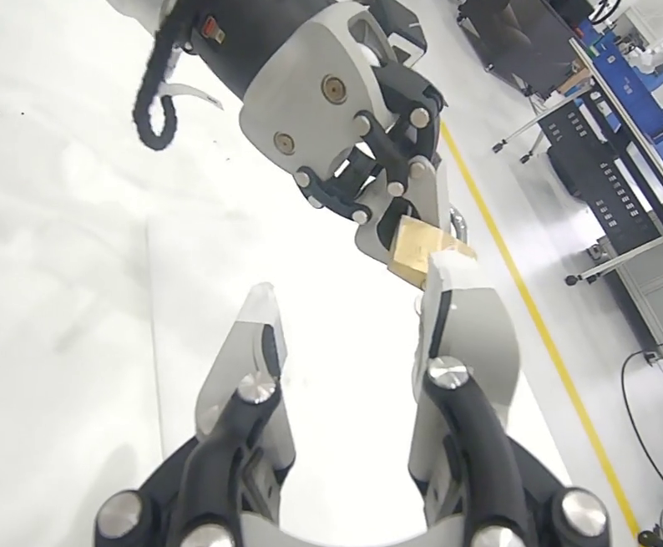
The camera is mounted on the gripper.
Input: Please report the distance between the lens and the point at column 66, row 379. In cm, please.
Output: 25.2 cm
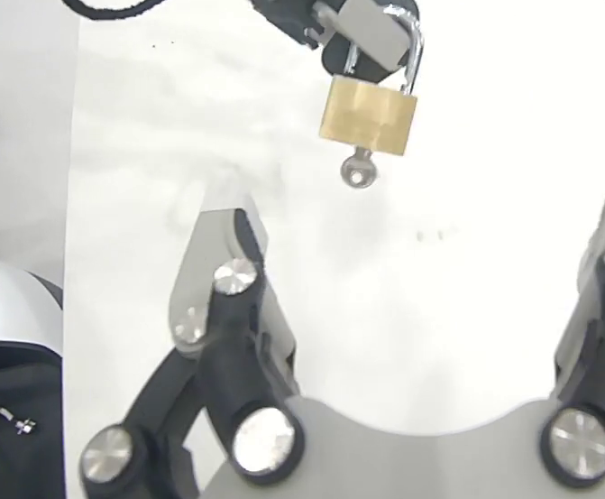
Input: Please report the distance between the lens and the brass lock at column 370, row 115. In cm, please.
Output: 20.3 cm
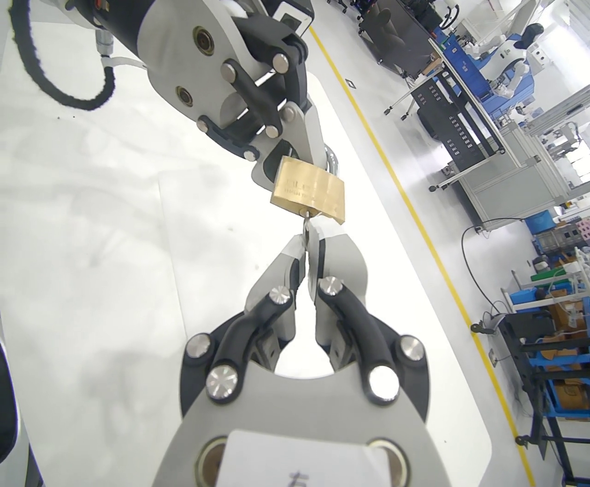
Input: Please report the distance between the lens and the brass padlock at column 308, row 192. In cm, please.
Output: 12.5 cm
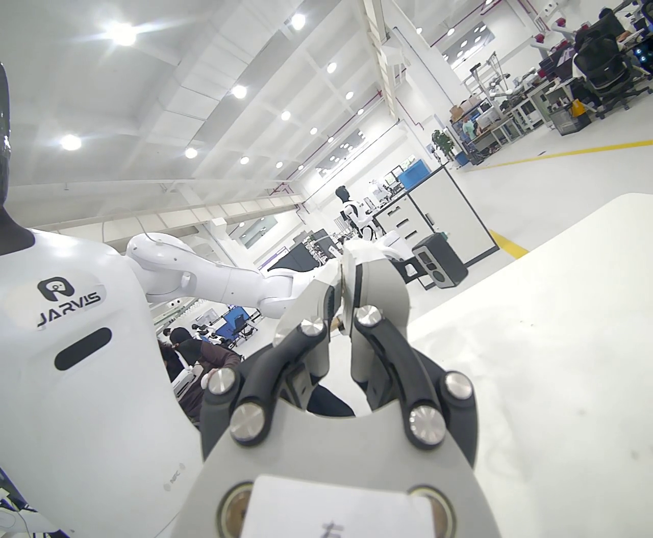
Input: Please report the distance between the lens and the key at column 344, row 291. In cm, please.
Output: 10.9 cm
